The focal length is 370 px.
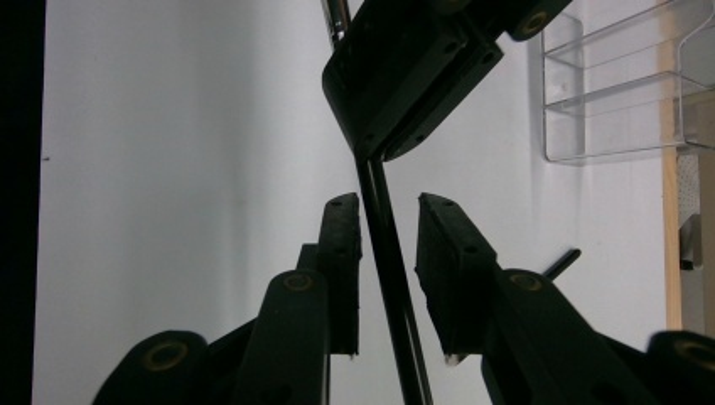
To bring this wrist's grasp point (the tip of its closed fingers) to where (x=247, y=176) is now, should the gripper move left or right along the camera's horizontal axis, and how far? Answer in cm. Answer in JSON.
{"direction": "left", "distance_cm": 6.0}

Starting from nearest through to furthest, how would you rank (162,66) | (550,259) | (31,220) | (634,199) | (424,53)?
(424,53) < (31,220) < (162,66) < (550,259) < (634,199)

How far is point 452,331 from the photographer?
7.8 cm

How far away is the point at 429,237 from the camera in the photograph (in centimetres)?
9.2

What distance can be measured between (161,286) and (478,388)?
206 mm

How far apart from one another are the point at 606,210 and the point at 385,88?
329 millimetres

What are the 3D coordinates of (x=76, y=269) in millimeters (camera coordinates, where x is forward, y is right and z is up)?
(139, -107, -26)

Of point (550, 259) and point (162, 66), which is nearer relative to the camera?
point (162, 66)

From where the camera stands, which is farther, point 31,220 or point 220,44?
point 220,44

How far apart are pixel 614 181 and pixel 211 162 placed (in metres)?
0.35

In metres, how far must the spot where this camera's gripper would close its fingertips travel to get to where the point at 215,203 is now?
0.09

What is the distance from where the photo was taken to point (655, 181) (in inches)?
14.70

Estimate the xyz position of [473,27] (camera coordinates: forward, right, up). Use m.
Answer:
(0.077, 0.025, 0.037)

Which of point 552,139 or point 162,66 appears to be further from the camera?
point 552,139

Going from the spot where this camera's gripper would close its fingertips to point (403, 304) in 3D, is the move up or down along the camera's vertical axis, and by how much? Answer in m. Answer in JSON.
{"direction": "down", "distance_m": 0.018}

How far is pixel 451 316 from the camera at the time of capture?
78mm

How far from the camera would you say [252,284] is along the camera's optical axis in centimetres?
17.1

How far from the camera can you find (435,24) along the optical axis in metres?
0.07

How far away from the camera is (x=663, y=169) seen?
0.43 metres

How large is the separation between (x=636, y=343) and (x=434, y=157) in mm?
294

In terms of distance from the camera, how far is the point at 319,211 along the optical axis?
0.19 meters

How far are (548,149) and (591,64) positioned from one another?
0.207 feet

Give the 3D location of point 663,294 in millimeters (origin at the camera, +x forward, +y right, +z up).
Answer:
(373, 314, -95)

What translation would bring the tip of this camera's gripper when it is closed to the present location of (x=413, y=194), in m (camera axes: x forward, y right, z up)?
(0.108, 0.026, 0.011)

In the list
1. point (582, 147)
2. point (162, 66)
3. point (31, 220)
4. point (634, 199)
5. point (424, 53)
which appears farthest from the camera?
point (634, 199)

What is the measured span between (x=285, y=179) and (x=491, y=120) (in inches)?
6.18

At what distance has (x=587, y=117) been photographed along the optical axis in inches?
9.99
